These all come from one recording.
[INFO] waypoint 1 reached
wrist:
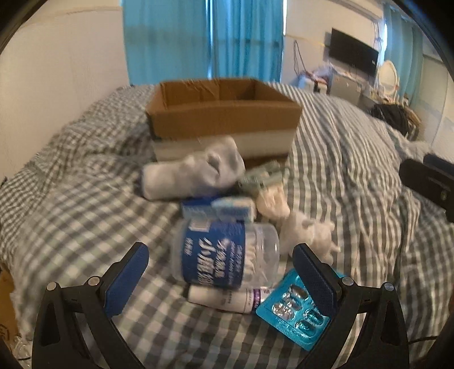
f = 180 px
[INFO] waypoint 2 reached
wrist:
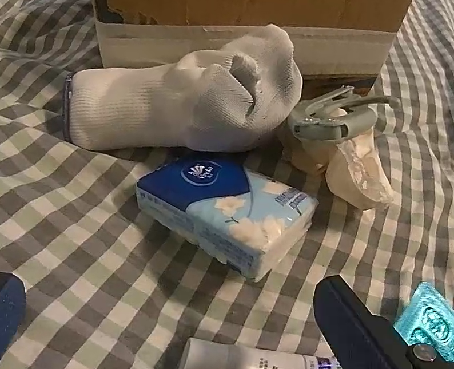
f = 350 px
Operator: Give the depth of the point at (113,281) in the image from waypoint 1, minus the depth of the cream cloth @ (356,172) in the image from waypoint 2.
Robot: -3.7 in
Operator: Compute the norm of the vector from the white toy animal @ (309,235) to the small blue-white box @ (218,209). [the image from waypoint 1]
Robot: 3.6 in
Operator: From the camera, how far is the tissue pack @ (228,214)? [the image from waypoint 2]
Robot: 5.6 in
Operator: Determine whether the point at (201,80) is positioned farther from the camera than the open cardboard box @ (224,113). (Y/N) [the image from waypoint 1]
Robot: Y
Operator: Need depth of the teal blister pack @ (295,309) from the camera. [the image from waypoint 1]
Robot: 4.8 in
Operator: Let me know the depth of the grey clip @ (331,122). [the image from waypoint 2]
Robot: 6.0 in
